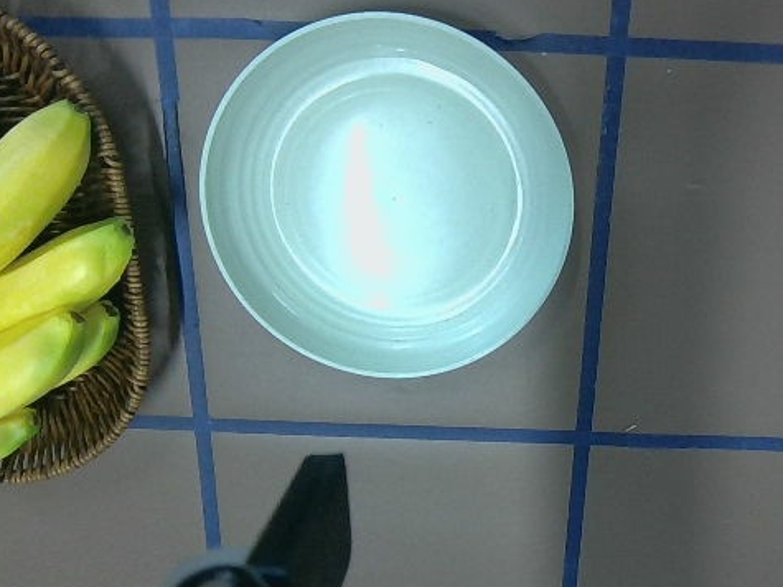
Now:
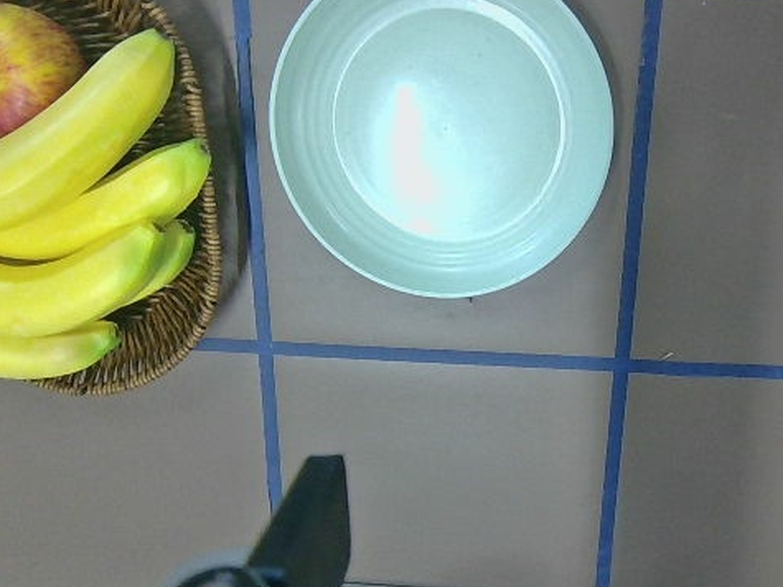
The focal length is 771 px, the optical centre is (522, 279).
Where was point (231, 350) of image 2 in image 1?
[164, 428]
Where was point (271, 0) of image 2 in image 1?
[200, 61]
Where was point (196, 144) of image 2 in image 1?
[118, 224]
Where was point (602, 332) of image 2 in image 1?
[562, 406]
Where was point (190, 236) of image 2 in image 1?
[114, 319]
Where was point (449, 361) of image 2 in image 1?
[400, 437]
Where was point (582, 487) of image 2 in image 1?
[542, 560]
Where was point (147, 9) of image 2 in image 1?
[59, 76]
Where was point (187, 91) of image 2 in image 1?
[106, 165]
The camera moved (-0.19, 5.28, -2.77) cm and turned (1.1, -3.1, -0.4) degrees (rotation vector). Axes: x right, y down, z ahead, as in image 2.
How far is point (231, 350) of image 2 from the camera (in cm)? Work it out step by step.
Match in image 1: (164, 428)
Lens distortion: small
With the camera's turn undone = (164, 428) rotated by (-1.1, 3.1, 0.4) degrees = (211, 437)
Parallax in y = 437 − 350 = 87 px
Pixels from centre = 437 − 279 = 158 px
Depth = (focal length × move down − pixels from centre × move ahead) ÷ parallax = (771 × 5.28 − 158 × (-2.77)) ÷ 87 = (4070.88 − (-437.66)) ÷ 87 = 4508.54 ÷ 87 = 51.8 cm
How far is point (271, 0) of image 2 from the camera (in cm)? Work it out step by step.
Match in image 1: (200, 61)
Lens distortion: small
With the camera's turn undone = (200, 61) rotated by (-1.1, 3.1, 0.4) degrees = (251, 79)
Parallax in y = 79 − 0 = 79 px
Pixels from centre = 79 − 279 = -200 px
Depth = (focal length × move down − pixels from centre × move ahead) ÷ parallax = (771 × 5.28 − (-200) × (-2.77)) ÷ 79 = (4070.88 − 554) ÷ 79 = 3516.88 ÷ 79 = 44.5 cm
